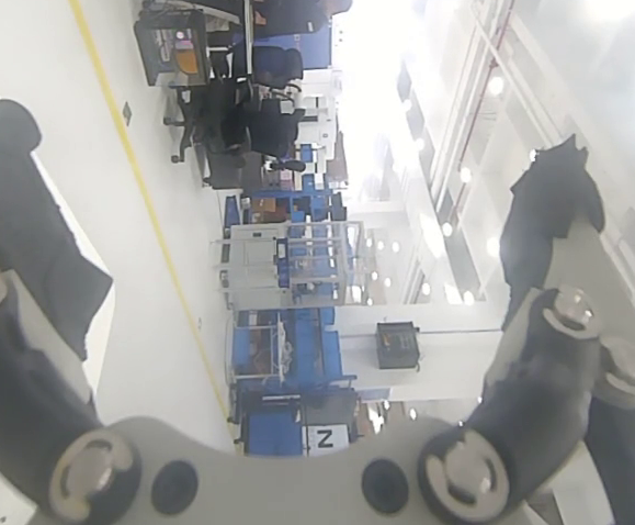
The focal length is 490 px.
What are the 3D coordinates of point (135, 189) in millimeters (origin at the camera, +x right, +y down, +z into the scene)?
(-1131, -472, 2940)

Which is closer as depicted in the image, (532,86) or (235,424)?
(532,86)

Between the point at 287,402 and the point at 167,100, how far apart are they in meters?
4.302

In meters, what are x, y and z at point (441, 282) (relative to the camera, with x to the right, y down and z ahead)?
(1.769, 0.166, 7.460)

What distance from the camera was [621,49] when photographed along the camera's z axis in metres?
4.336

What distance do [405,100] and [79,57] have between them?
554.3cm

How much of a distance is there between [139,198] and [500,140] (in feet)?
16.551

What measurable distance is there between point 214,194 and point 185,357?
1.864 metres

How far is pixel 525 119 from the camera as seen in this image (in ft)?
19.306

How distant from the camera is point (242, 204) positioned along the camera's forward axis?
21.275ft

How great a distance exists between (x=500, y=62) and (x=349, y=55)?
1915 mm

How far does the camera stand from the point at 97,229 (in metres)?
2.425

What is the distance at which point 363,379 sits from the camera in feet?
22.177

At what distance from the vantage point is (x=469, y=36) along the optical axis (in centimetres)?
612.1

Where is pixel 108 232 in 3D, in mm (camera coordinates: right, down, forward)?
(-1110, -184, 2559)

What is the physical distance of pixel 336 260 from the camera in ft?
21.721

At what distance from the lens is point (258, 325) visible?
649.3 centimetres

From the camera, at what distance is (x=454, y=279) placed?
24.713 feet

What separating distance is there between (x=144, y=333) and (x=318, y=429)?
403.1 cm
